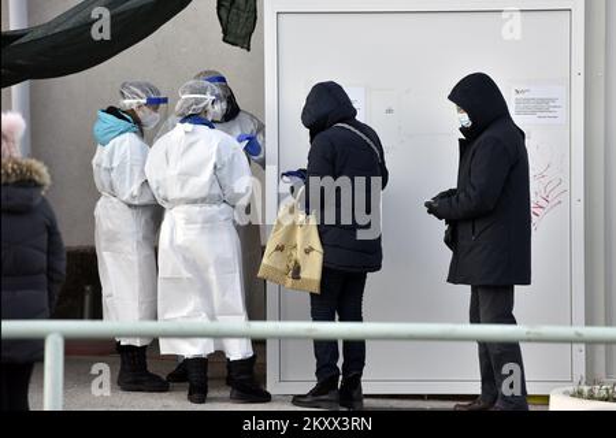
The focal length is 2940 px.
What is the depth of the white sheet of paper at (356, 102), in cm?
1553.8
